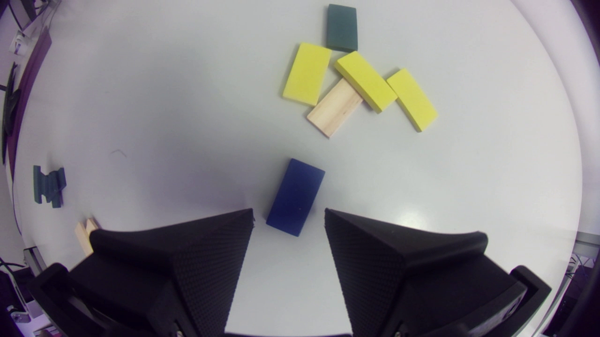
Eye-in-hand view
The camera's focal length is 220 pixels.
Vertical direction in the photo, the loose blue brick at pixel (295, 196) to the wooden brick at pixel (334, 108): up.
In this shot, the vertical image direction of the dark green brick at pixel (342, 28) with respect to the loose blue brick at pixel (295, 196) is up.
